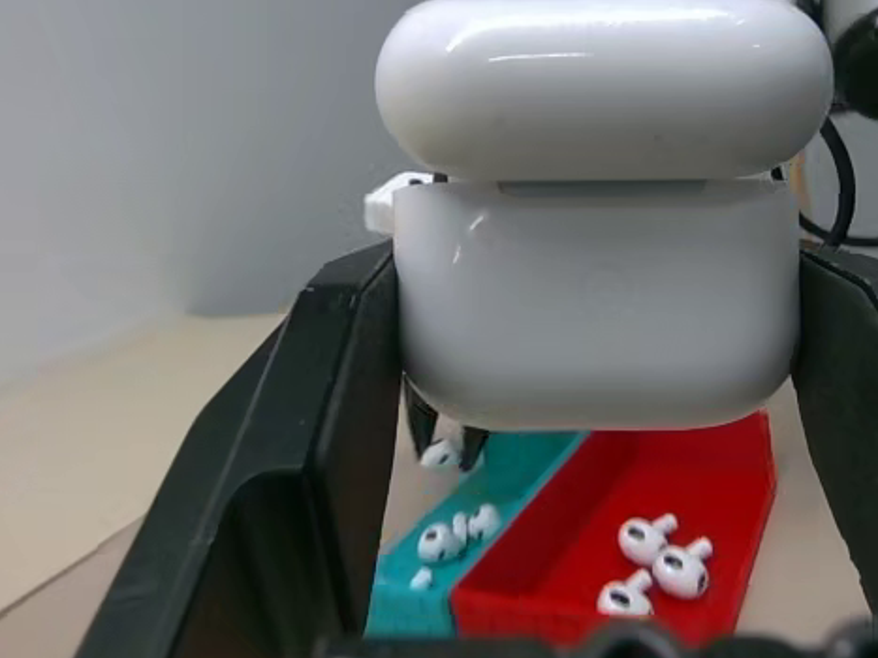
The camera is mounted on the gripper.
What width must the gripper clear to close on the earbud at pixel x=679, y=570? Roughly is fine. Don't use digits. Seventeen millimetres
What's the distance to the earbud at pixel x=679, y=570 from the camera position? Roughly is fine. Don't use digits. Two hundred forty-six millimetres
